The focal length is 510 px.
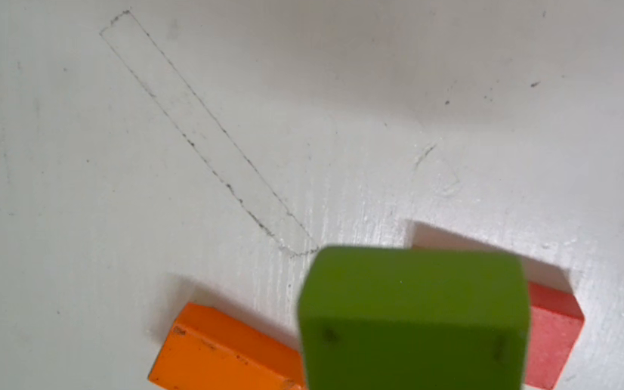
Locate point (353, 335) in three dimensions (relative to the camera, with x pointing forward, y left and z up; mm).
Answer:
(67, -6, -17)

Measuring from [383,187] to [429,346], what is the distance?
0.100 meters

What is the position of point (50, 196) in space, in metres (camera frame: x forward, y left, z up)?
(0.191, 0.084, 0.000)

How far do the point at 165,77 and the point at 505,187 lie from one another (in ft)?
0.359

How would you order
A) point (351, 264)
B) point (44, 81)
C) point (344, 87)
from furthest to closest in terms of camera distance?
1. point (44, 81)
2. point (344, 87)
3. point (351, 264)

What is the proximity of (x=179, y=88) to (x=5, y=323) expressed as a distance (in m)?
0.115

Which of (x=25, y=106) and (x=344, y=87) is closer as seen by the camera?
(x=344, y=87)

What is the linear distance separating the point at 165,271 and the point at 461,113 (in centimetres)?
11.5

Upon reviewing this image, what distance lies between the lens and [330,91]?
15.6cm

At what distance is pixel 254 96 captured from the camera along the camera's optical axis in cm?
16.2

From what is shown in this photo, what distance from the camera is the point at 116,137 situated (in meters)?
0.178

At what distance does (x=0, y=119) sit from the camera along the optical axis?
185 millimetres

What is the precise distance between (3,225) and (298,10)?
0.415ft

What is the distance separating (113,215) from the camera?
0.189 meters

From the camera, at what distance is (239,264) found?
18.5 centimetres

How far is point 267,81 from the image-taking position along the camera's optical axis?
0.159 m

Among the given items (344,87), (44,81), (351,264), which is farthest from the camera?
(44,81)

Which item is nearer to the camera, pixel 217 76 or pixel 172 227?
pixel 217 76

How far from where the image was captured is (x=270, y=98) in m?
0.161

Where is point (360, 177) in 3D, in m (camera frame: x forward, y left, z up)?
(0.162, -0.017, 0.005)

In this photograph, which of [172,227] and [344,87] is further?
[172,227]

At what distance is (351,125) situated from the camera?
0.158 metres

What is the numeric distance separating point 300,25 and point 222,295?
0.094 m
